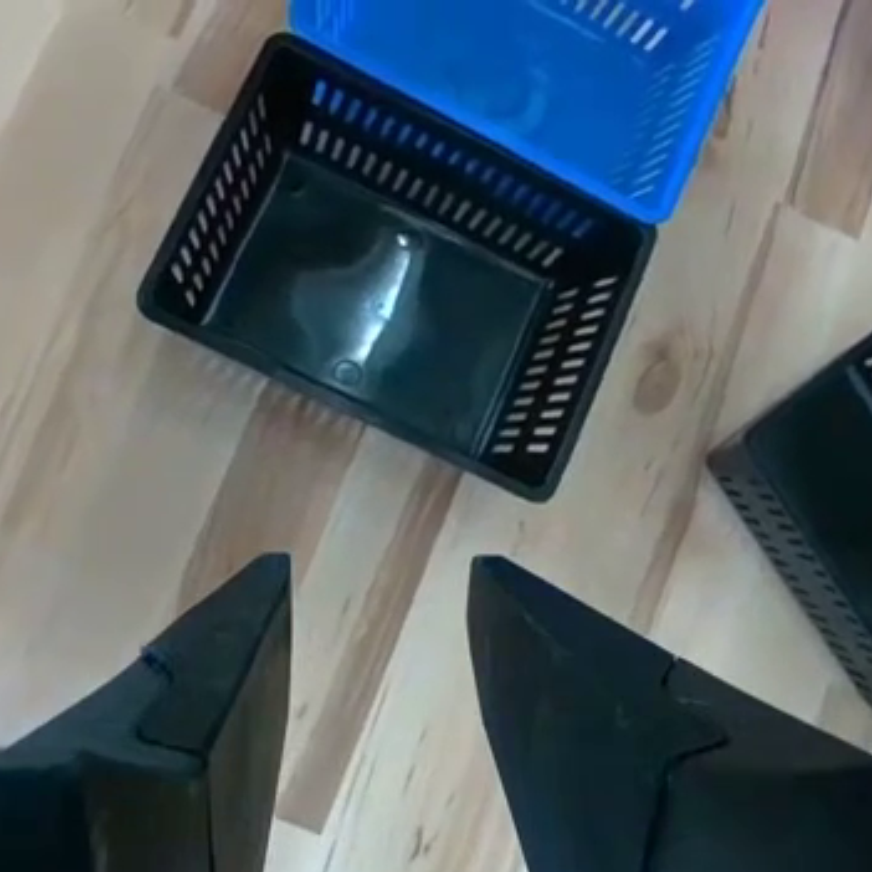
Prompt: Pushing it away from the image centre, which direction does the blue basket at (x=582, y=78) go: right or left?
Response: right

Prompt: Which image direction, right or left, takes a centred tool away from the blue basket at (x=582, y=78)?
Response: left

